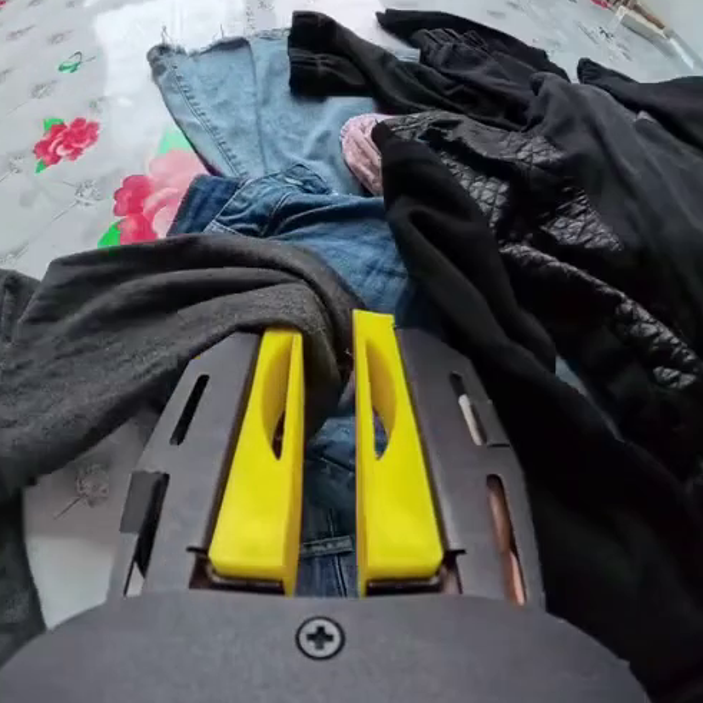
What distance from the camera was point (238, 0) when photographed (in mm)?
462

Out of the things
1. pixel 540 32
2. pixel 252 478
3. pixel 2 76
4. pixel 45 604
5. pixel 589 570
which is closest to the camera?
pixel 252 478

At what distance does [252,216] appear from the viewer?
314 millimetres

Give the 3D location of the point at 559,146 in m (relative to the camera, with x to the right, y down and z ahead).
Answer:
(0.158, -0.148, 0.256)

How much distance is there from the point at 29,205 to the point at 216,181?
210 mm

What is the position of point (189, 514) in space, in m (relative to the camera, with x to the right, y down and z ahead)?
(-0.028, 0.029, 0.064)

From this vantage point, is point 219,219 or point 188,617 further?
point 219,219

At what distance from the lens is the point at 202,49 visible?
0.407m

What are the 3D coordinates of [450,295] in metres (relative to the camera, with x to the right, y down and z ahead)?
(0.054, -0.030, 0.216)

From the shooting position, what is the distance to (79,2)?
0.421m

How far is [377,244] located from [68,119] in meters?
0.398

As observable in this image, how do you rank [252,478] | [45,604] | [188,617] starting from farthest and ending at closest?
[45,604]
[252,478]
[188,617]

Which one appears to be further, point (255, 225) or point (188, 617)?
point (255, 225)

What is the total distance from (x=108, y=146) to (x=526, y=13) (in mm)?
797

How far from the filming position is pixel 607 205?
9.39 inches

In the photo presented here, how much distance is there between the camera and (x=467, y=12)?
1.778 feet

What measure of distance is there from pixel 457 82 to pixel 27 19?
28.64 inches

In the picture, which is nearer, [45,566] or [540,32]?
[45,566]

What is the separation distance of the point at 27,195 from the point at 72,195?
58mm

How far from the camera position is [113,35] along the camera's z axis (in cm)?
40.2

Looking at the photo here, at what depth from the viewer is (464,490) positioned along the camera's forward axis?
0.072 metres

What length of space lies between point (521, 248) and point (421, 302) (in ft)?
0.263

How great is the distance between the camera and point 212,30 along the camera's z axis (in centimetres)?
42.9
